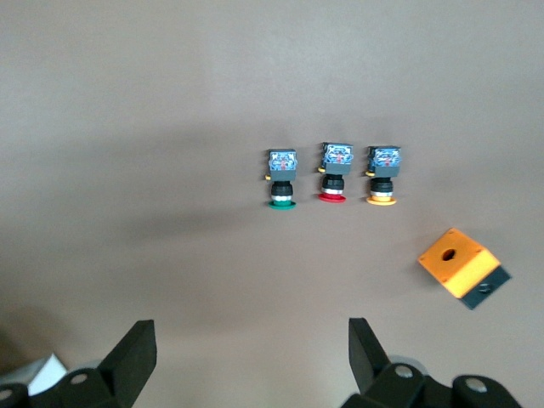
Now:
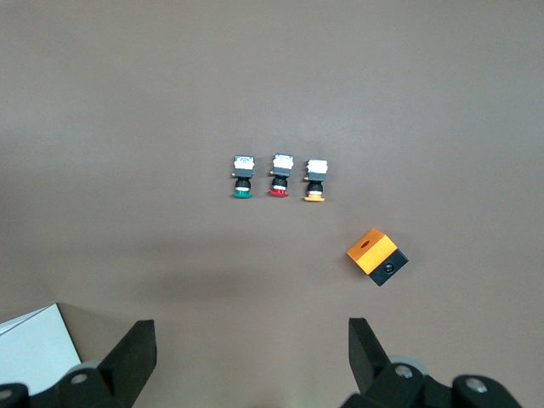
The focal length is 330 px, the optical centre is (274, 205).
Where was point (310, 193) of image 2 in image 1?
[376, 194]
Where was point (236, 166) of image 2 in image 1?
[272, 166]
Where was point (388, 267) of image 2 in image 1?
[484, 286]
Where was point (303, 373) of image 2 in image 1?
hidden
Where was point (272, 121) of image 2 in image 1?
[317, 92]
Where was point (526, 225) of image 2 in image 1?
out of view
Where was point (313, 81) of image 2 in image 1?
[377, 23]
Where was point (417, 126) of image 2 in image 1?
[528, 82]
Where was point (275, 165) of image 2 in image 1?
[327, 160]
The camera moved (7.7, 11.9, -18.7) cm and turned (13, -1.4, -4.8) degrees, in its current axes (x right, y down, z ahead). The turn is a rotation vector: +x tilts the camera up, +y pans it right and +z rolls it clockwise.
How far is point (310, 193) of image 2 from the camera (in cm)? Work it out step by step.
Match in image 1: (376, 194)
Lens distortion: small
Corrected for the turn = (376, 194) rotated by (-13, 1.4, 4.8) degrees = (385, 279)
Parallax in y = 279 - 193 = 86 px
Pixels from centre = 279 - 205 = 74 px
Depth = (focal length × move down - pixels from centre × move ahead) / parallax = (330 × 11.9 - 74 × (-18.7)) / 86 = (3927 - (-1383.8)) / 86 = 5310.8 / 86 = 61.8 cm
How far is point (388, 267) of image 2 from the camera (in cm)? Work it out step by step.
Match in image 1: (484, 286)
Lens distortion: small
Corrected for the turn = (484, 286) rotated by (-13, 1.4, 4.8) degrees = (505, 394)
Parallax in y = 394 - 267 = 127 px
Pixels from centre = 394 - 205 = 189 px
Depth = (focal length × move down - pixels from centre × move ahead) / parallax = (330 × 11.9 - 189 × (-18.7)) / 127 = (3927 - (-3534.3)) / 127 = 7461.3 / 127 = 58.8 cm
